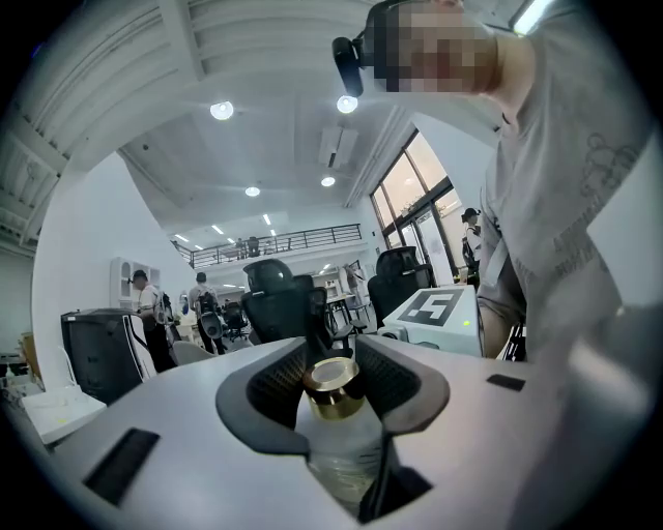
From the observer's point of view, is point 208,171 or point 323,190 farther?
point 323,190

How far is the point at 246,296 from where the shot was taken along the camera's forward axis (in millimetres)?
851

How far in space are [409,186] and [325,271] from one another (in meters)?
3.875

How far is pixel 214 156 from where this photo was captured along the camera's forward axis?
3197 millimetres

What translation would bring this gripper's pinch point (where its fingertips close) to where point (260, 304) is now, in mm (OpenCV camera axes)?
(-410, 172, 720)

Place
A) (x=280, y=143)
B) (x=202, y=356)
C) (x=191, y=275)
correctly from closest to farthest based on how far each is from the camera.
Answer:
1. (x=202, y=356)
2. (x=191, y=275)
3. (x=280, y=143)

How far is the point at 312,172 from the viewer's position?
4.563 metres

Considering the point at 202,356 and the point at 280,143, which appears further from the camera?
the point at 280,143

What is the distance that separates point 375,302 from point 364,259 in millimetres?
5224

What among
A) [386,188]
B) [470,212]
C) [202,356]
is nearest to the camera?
[202,356]

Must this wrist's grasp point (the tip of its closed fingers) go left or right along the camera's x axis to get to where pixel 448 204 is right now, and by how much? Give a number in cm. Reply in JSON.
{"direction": "right", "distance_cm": 261.8}

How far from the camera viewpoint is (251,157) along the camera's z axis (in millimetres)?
3598

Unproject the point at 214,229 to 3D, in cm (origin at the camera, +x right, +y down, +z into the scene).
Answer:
(-475.5, -147.4, 545.7)

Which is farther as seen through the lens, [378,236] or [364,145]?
[378,236]

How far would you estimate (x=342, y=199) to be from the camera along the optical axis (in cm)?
590.3

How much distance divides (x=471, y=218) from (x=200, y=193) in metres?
6.871

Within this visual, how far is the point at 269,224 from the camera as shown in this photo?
6055 millimetres

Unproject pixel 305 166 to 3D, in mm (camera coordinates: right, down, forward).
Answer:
(-808, -3052, 4303)

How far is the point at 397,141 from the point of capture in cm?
305.4

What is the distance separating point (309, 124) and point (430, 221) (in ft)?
12.837

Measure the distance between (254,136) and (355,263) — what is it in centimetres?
531.8

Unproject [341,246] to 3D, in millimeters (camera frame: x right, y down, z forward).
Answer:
(365, -677, 5708)

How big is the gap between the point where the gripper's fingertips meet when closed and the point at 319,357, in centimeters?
82.0

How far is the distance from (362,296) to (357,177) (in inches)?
151.37

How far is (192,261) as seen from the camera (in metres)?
4.744

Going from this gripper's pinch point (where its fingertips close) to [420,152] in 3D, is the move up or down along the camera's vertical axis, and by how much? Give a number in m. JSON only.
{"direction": "up", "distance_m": 2.757}

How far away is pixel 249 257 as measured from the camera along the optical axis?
5133 millimetres
